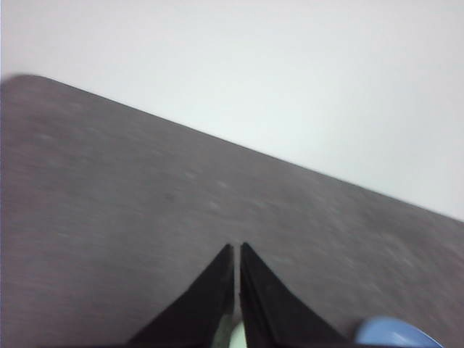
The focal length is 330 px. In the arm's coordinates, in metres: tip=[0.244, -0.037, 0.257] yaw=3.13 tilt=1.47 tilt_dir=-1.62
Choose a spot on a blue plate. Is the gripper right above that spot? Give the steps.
Blue plate: at (395, 334)
Spot straight below the gripper: below the image
Offset right in the image ≈ 0.326 m
Offset up in the image ≈ 0.214 m
Image right, in the arm's axes = (cos(yaw), sin(yaw)) = (cos(3.13), sin(3.13)) = (-1.000, 0.012)
Image up, in the arm's axes = (-sin(yaw), cos(yaw)) = (-0.012, -1.000)
Move = offset right × image right + offset up × image up = 0.326 × (-1.000, 0.012) + 0.214 × (-0.012, -1.000) = (-0.329, -0.210) m
New position = tip + move = (0.244, -0.037) + (-0.329, -0.210) = (-0.085, -0.247) m
Distance to move = √((-0.329)² + (-0.210)²) = 0.390 m
Lined up (within 0.02 m)? 0.390 ≥ 0.02, so no
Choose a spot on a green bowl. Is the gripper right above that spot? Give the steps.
Green bowl: at (237, 336)
Spot straight below the gripper: below the image
Offset right in the image ≈ 0.086 m
Offset up in the image ≈ 0.141 m
Image right, in the arm's axes = (cos(yaw), sin(yaw)) = (cos(3.13), sin(3.13)) = (-1.000, 0.012)
Image up, in the arm's axes = (-sin(yaw), cos(yaw)) = (-0.012, -1.000)
Move = offset right × image right + offset up × image up = 0.086 × (-1.000, 0.012) + 0.141 × (-0.012, -1.000) = (-0.088, -0.140) m
New position = tip + move = (0.244, -0.037) + (-0.088, -0.140) = (0.156, -0.177) m
Distance to move = √((-0.088)² + (-0.140)²) = 0.165 m
Lined up (within 0.02 m)? 0.165 ≥ 0.02, so no
